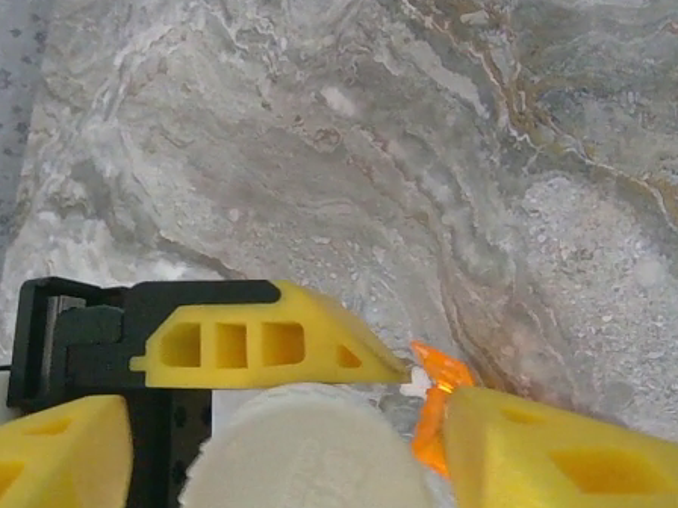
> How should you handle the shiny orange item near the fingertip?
Pinch it gently, without tearing it.
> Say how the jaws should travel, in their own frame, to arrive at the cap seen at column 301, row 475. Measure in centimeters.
0.2 centimetres to the right, then 0.8 centimetres down, then 0.4 centimetres back
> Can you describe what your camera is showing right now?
A grey, marble-patterned surface with brown veins fills most of the view. Yellow gripper-like fingers reach in at the lower part, one of them attached to a black mechanism. A round, off-white object sits at the bottom, with a shiny orange item beside it.
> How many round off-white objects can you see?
Just one.
